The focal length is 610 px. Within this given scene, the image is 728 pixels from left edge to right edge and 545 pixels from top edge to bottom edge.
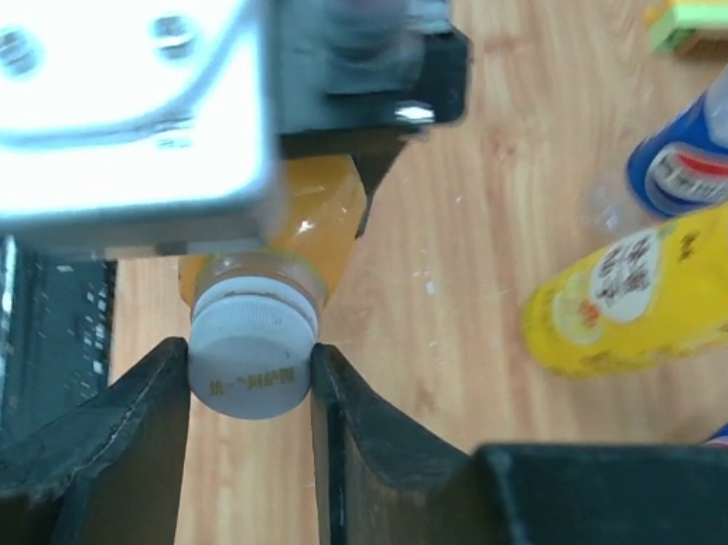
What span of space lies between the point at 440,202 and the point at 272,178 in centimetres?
37.6

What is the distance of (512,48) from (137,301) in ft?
1.128

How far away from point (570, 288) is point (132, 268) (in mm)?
273

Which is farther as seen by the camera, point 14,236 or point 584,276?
point 584,276

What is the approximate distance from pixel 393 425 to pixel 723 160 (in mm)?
310

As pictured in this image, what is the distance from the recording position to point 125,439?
0.084 meters

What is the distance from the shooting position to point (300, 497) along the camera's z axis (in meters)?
0.368

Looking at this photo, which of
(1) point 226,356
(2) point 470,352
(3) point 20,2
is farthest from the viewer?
(2) point 470,352

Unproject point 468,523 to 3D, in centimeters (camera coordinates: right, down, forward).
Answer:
(0.6, 1.6, 3.9)

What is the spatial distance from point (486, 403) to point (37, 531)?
0.375 meters

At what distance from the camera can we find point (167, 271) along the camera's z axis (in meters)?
0.393

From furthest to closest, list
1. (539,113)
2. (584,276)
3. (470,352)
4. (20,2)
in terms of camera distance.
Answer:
(539,113) → (470,352) → (584,276) → (20,2)

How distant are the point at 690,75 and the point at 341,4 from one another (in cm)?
53.3

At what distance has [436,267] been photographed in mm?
429

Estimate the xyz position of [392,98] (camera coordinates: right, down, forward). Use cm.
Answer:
(0.3, -2.1, 7.5)

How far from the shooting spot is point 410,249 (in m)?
0.429

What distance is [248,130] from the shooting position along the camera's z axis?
7.0 cm

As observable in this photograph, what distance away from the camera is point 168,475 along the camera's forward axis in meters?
0.116

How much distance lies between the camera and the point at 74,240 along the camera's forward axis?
7.8 centimetres

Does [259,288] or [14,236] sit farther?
[259,288]

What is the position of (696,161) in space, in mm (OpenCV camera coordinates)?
(171, -58, 344)

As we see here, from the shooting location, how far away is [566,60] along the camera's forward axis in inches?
19.66
